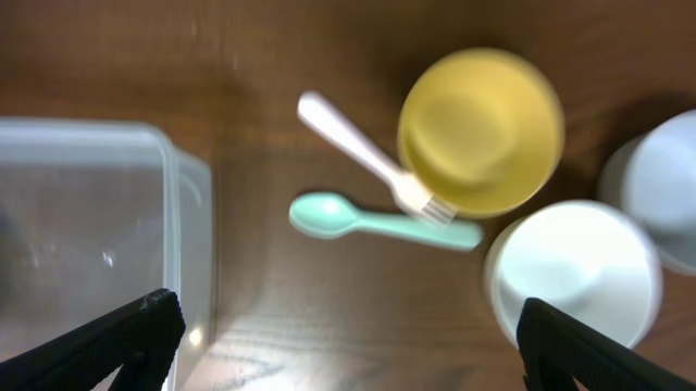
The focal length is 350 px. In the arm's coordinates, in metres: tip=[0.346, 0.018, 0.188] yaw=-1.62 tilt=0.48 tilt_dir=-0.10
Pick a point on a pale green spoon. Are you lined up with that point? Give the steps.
Pale green spoon: at (324, 216)
Spot straight below the gripper: (340, 248)
Offset right in the picture ≈ -0.013 m
Offset up in the picture ≈ 0.026 m
Picture right, in the arm's axes = (cos(yaw), sin(yaw)) = (cos(-1.62), sin(-1.62)) = (-0.049, -0.999)
Picture up, in the arm's axes = (-sin(yaw), cos(yaw)) = (0.999, -0.049)
Move = offset right × picture right + offset up × picture up = -0.013 × (-0.049, -0.999) + 0.026 × (0.999, -0.049) = (0.027, 0.012) m
Goal = tip + move = (0.346, 0.018) + (0.027, 0.012) = (0.373, 0.030) m
Length of the move = √(0.027² + 0.012²) = 0.030 m
Lined up (within 0.02 m)? 0.030 ≥ 0.02, so no
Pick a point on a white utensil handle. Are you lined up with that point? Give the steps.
White utensil handle: at (320, 115)
Spot straight below the gripper: (340, 248)
Offset right in the picture ≈ -0.017 m
Offset up in the picture ≈ 0.111 m
Picture right, in the arm's axes = (cos(yaw), sin(yaw)) = (cos(-1.62), sin(-1.62)) = (-0.049, -0.999)
Picture up, in the arm's axes = (-sin(yaw), cos(yaw)) = (0.999, -0.049)
Move = offset right × picture right + offset up × picture up = -0.017 × (-0.049, -0.999) + 0.111 × (0.999, -0.049) = (0.112, 0.012) m
Goal = tip + move = (0.346, 0.018) + (0.112, 0.012) = (0.458, 0.030) m
Length of the move = √(0.112² + 0.012²) = 0.113 m
Lined up (within 0.02 m)? 0.113 ≥ 0.02, so no
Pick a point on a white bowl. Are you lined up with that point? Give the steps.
White bowl: at (571, 256)
Spot straight below the gripper: (340, 248)
Offset right in the picture ≈ 0.197 m
Offset up in the picture ≈ -0.007 m
Picture right, in the arm's axes = (cos(yaw), sin(yaw)) = (cos(-1.62), sin(-1.62)) = (-0.049, -0.999)
Picture up, in the arm's axes = (-sin(yaw), cos(yaw)) = (0.999, -0.049)
Move = offset right × picture right + offset up × picture up = 0.197 × (-0.049, -0.999) + (-0.007) × (0.999, -0.049) = (-0.017, -0.196) m
Goal = tip + move = (0.346, 0.018) + (-0.017, -0.196) = (0.329, -0.178) m
Length of the move = √((-0.017)² + (-0.196)²) = 0.197 m
Lined up (within 0.02 m)? 0.197 ≥ 0.02, so no
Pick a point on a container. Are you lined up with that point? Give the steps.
Container: at (107, 204)
Spot straight below the gripper: (340, 248)
Offset right in the picture ≈ -0.196 m
Offset up in the picture ≈ 0.035 m
Picture right, in the arm's axes = (cos(yaw), sin(yaw)) = (cos(-1.62), sin(-1.62)) = (-0.049, -0.999)
Picture up, in the arm's axes = (-sin(yaw), cos(yaw)) = (0.999, -0.049)
Move = offset right × picture right + offset up × picture up = -0.196 × (-0.049, -0.999) + 0.035 × (0.999, -0.049) = (0.045, 0.194) m
Goal = tip + move = (0.346, 0.018) + (0.045, 0.194) = (0.391, 0.212) m
Length of the move = √(0.045² + 0.194²) = 0.199 m
Lined up (within 0.02 m)? 0.199 ≥ 0.02, so no
